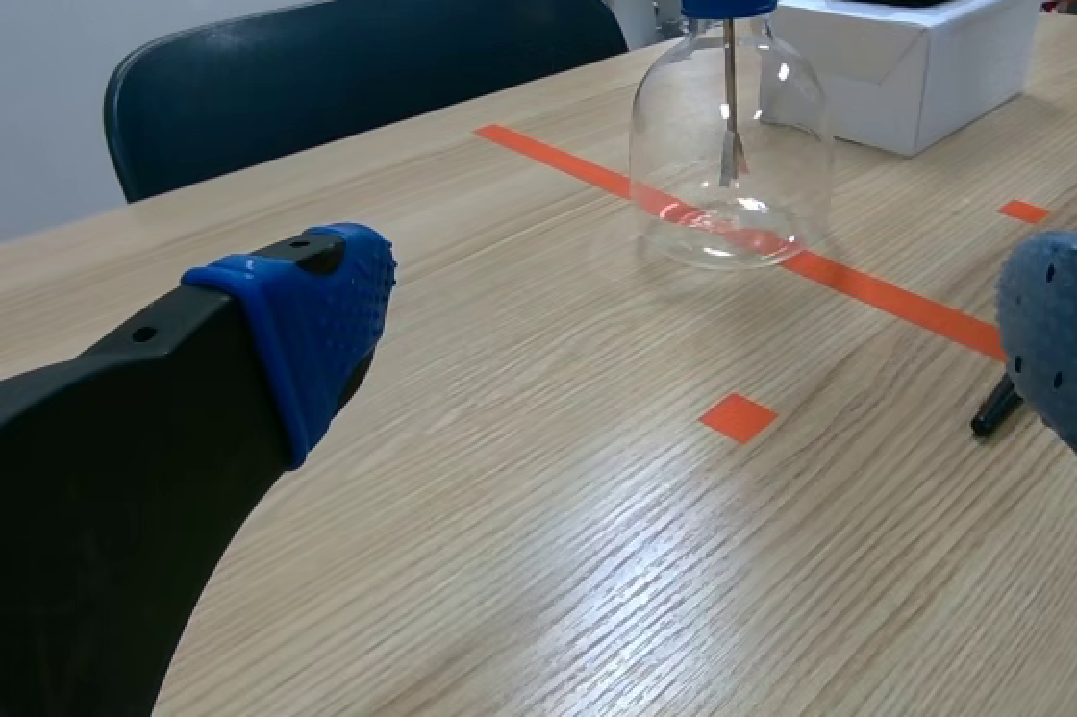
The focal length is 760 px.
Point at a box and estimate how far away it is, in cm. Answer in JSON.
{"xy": [908, 74], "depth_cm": 41.6}
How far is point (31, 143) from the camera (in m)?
1.443
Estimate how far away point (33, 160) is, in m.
1.455
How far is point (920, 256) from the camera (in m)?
0.343
